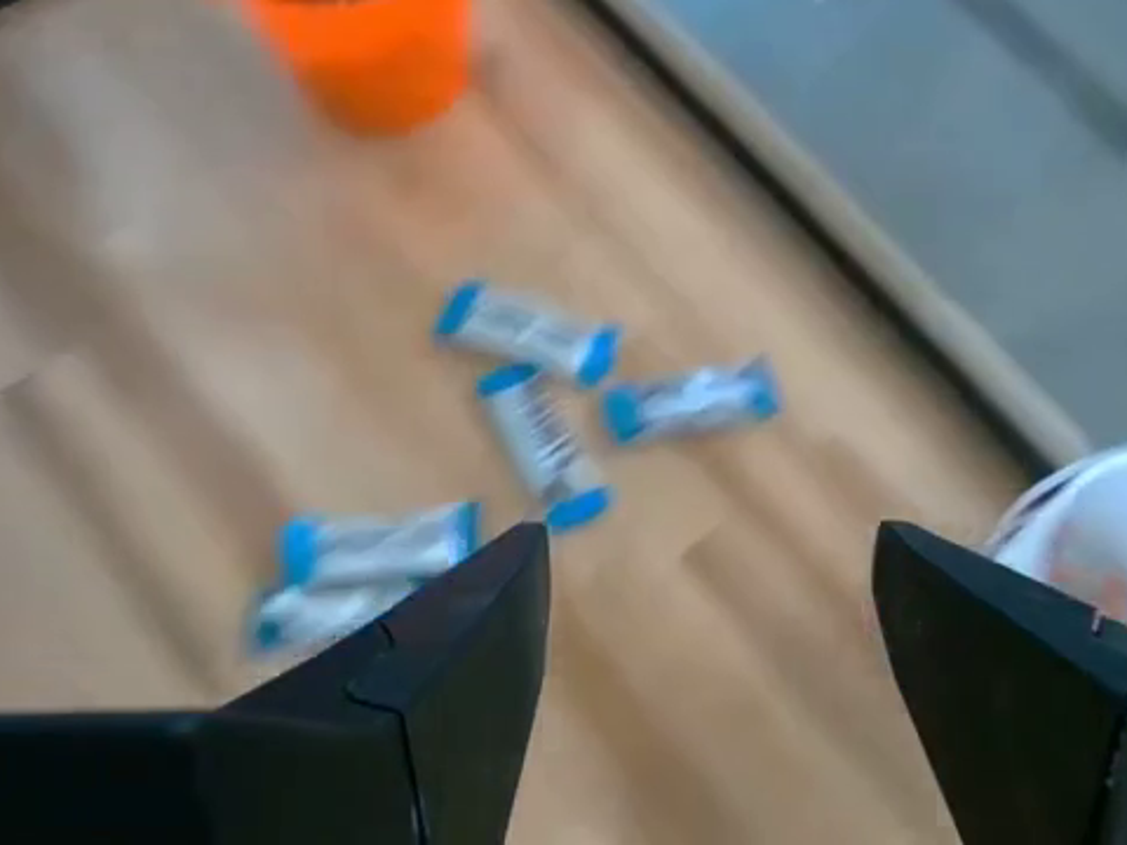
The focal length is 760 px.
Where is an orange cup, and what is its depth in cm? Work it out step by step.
Position in the image: (372, 55)
Edges: (289, 66), (468, 66)
Size in pixels = 468 - 289 = 179 px
True size ~ 9.9 cm
Depth = focal length * true size / size in pixels = 760 * 9.9 / 179 = 42.0 cm
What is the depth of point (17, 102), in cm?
44.2
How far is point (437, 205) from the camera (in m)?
0.455
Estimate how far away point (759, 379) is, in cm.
43.6
